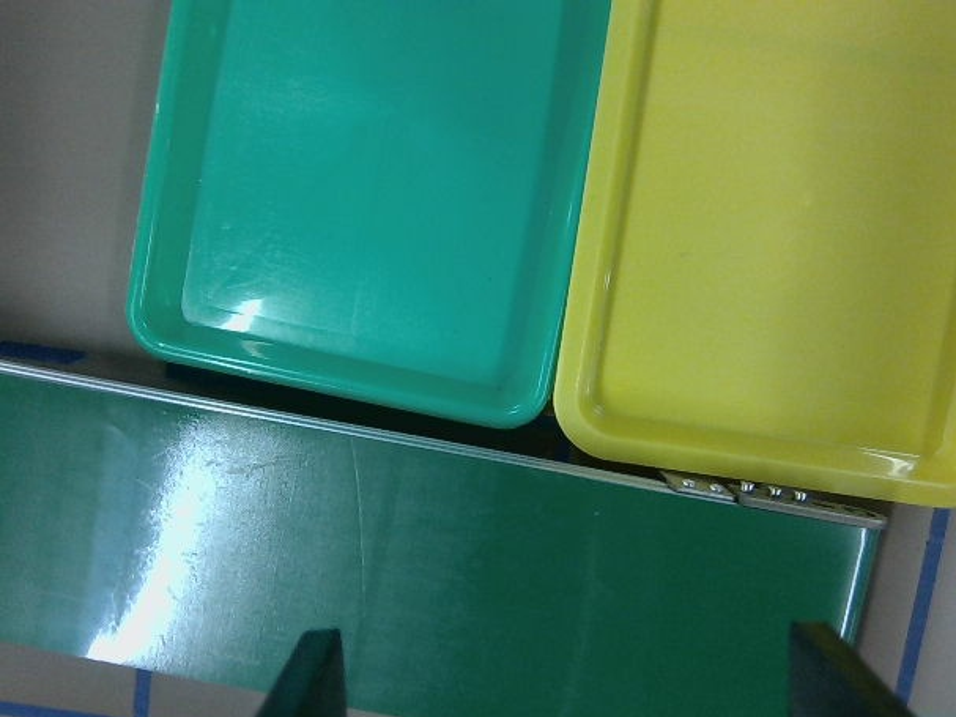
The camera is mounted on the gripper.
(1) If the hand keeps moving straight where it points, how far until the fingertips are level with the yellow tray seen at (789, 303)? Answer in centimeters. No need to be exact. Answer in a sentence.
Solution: Along the tool axis, the yellow tray seen at (789, 303) sits beyond the tool tip by 29 cm.
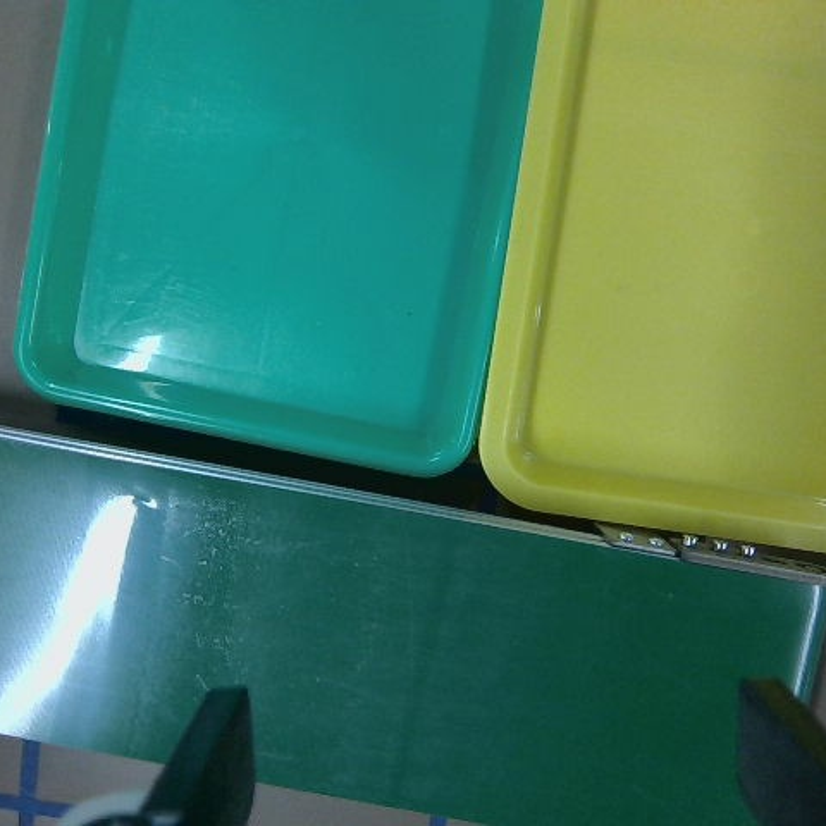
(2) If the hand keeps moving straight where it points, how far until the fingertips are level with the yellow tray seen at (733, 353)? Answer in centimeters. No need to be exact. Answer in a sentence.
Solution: Along the tool axis, the yellow tray seen at (733, 353) sits beyond the tool tip by 29 cm.
